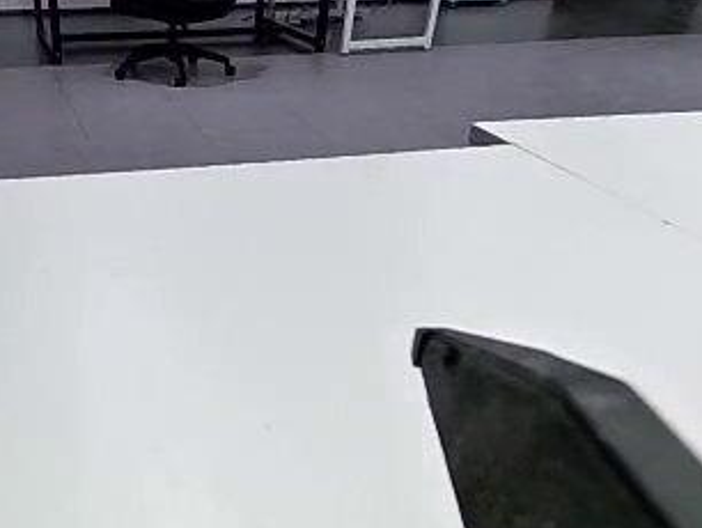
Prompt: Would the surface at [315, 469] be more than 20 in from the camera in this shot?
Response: no

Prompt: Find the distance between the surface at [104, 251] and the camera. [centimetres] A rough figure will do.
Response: 34 cm

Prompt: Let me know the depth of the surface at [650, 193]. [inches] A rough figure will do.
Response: 19 in

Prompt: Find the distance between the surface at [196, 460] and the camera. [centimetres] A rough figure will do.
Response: 23 cm

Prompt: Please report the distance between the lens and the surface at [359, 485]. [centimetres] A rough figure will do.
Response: 23 cm

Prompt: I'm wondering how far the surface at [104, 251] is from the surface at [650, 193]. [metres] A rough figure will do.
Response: 0.35 m

